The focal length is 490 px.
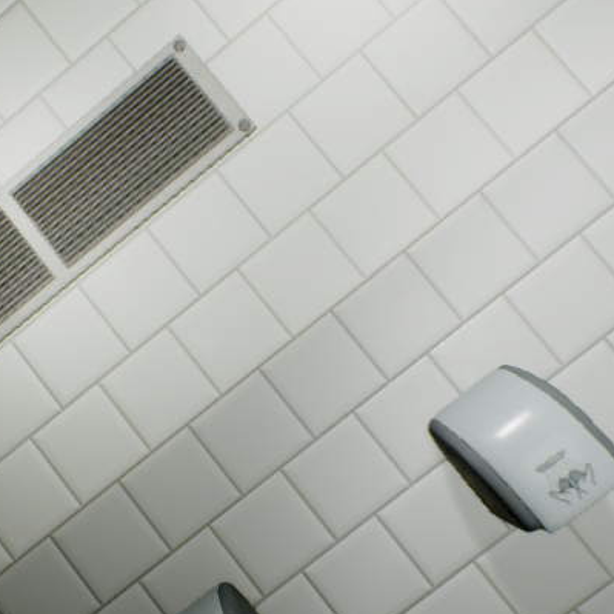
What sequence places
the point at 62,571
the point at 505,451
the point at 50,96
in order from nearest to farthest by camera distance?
the point at 505,451 < the point at 62,571 < the point at 50,96

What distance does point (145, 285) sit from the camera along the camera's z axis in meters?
1.35

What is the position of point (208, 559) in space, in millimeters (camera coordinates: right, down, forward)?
(-268, 690, 1240)

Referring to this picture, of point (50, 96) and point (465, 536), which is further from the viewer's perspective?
point (50, 96)

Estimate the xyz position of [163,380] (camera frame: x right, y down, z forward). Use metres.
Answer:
(-0.40, 0.21, 1.31)

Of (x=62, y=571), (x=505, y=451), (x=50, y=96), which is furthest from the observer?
(x=50, y=96)

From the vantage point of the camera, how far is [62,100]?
55.9 inches

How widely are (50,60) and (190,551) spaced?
1.44 m

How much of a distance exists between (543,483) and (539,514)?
2.7 inches

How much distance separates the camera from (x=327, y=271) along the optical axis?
1.38 metres

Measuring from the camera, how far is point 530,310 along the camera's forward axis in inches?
54.6

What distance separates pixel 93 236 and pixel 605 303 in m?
1.38

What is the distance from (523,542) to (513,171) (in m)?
0.98

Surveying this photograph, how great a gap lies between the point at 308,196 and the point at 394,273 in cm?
31

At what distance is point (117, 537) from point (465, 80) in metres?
1.56

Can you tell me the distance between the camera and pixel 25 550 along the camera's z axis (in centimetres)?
122

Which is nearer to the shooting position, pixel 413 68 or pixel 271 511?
pixel 271 511

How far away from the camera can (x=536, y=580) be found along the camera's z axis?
1.27 m

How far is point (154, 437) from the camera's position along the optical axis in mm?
1284

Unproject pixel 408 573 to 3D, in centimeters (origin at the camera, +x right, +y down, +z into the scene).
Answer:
(27, 71, 126)

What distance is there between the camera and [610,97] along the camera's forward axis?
1482mm

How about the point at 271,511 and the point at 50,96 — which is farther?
the point at 50,96

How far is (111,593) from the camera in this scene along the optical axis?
121 centimetres
